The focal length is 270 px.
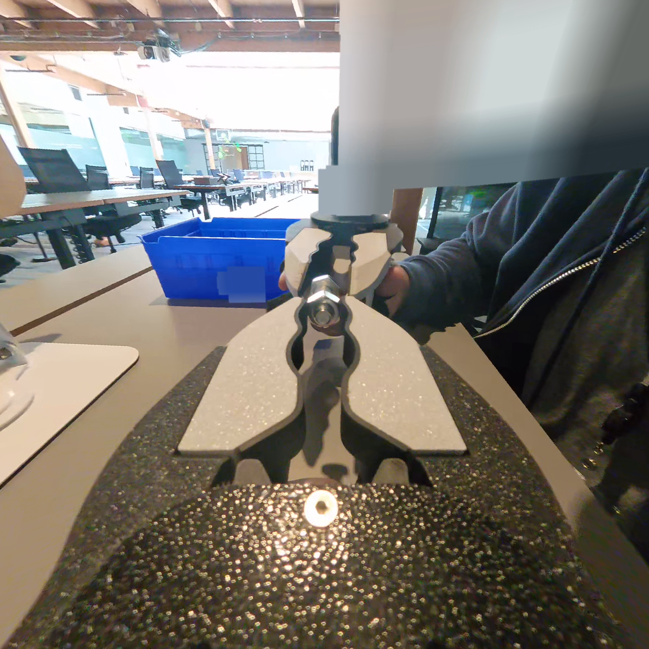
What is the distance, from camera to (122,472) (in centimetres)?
5.8

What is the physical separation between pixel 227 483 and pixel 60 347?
0.381 meters

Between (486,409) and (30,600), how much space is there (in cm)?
22.7

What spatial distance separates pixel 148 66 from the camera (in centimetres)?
494.1

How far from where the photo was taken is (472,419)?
0.069 meters

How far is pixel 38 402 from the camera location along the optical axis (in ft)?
0.789

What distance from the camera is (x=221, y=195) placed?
4.202 metres

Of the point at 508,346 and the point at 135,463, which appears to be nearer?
the point at 135,463

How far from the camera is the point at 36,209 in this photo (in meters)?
1.487

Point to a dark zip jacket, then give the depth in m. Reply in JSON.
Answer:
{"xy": [561, 281], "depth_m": 0.259}

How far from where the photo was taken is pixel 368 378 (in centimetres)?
8.1

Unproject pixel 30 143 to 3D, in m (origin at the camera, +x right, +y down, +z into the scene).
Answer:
(-5.318, -3.281, 4.927)

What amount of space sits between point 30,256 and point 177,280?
4490 mm

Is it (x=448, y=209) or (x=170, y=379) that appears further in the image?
(x=448, y=209)

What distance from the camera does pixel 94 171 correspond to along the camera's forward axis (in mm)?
4141

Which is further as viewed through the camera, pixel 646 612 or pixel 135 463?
pixel 646 612

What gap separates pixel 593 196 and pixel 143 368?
469 millimetres

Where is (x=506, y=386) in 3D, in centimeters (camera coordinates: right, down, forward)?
(18.5, 6.3, 27.6)
